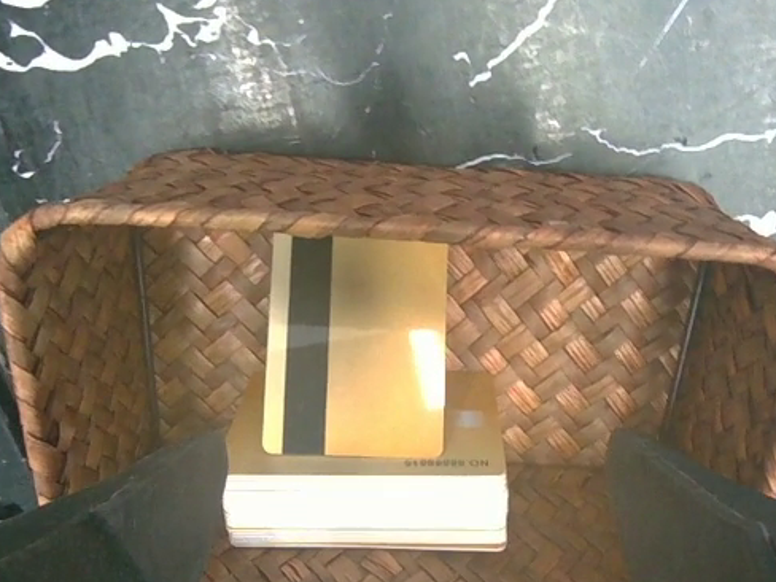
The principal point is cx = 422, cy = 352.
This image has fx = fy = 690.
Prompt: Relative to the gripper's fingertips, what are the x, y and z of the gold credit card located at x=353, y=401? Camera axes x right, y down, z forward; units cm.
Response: [-1.3, -0.3, 5.6]

